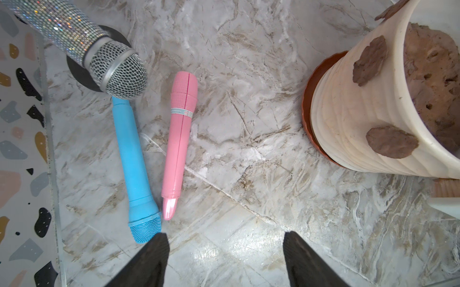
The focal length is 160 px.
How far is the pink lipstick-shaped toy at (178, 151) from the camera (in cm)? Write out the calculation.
True span: about 22.8 cm
Edge pixels: (172, 216), (186, 72)
Span in the image = sqrt((186 - 172)^2 + (216 - 72)^2) = 145 px
Distance from the camera = focal length * true span / span in the image = 160 * 22.8 / 145 = 25.2 cm
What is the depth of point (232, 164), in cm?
30.4
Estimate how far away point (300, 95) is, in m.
0.324
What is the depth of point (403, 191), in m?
0.322
